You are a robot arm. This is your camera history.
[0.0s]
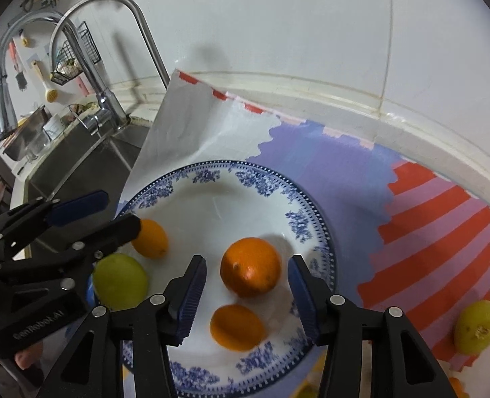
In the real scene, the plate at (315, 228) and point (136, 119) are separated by 17.0 inches, point to point.
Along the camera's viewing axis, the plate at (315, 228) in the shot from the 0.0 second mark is 6.1 inches out.
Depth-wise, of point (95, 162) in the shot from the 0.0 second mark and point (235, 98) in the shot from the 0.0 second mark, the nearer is point (235, 98) in the shot from the 0.0 second mark.
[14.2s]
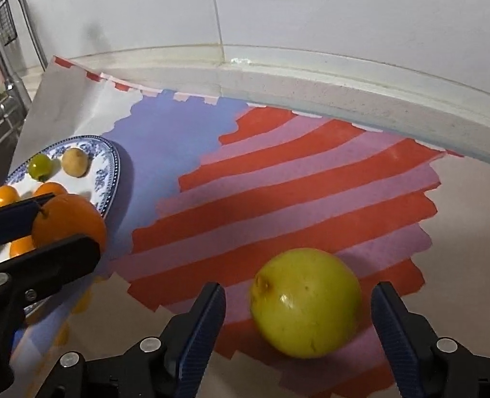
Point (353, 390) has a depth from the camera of 4.3 inches.
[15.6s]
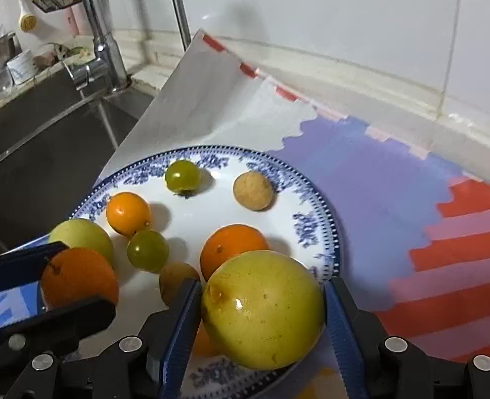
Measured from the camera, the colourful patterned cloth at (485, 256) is 6.7 inches away.
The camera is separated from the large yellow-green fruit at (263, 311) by 4.0 inches.
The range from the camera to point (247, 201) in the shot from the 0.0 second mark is 7.4 inches.
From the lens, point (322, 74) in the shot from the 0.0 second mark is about 7.5 inches away.
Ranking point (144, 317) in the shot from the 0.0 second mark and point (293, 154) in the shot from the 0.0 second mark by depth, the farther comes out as point (293, 154) in the shot from the 0.0 second mark.
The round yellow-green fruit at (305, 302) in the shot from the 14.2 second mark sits 4.0 inches from the camera.
